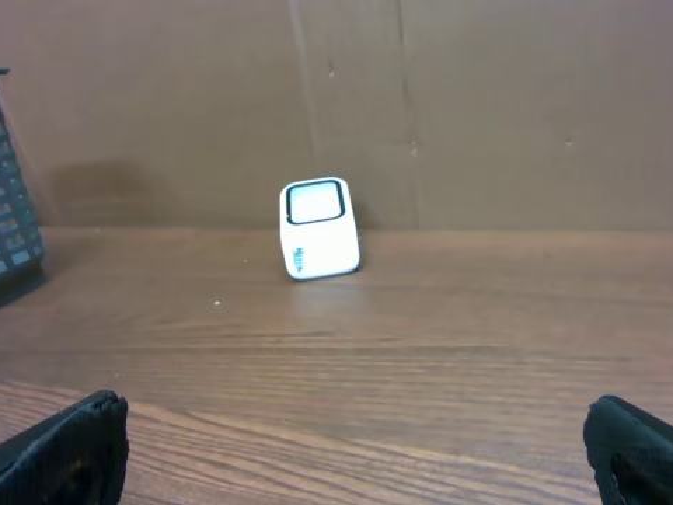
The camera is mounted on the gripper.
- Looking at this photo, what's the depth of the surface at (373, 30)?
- Approx. 55.7 cm
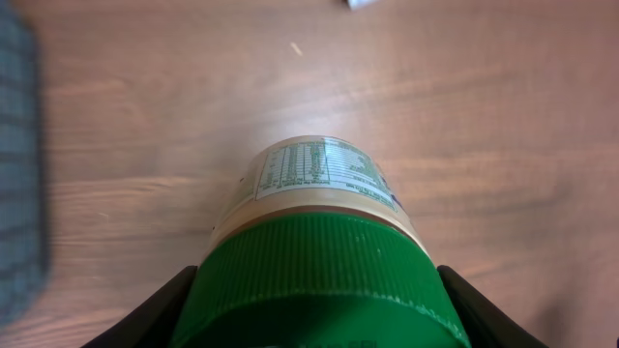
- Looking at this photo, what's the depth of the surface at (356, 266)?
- Approx. 5.8 cm
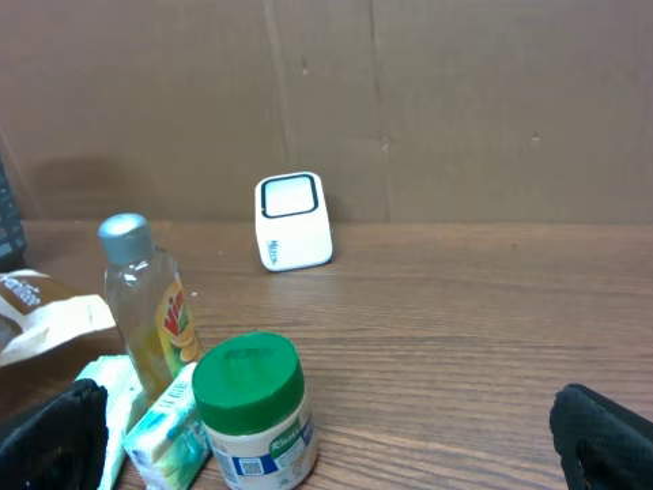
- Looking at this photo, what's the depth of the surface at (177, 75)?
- Approx. 67.2 cm
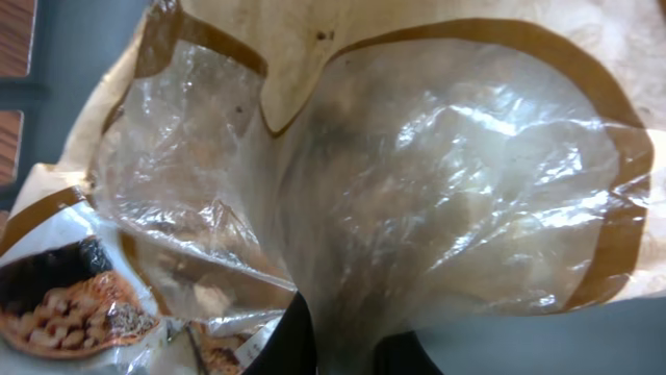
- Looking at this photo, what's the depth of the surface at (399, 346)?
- Approx. 6.3 cm
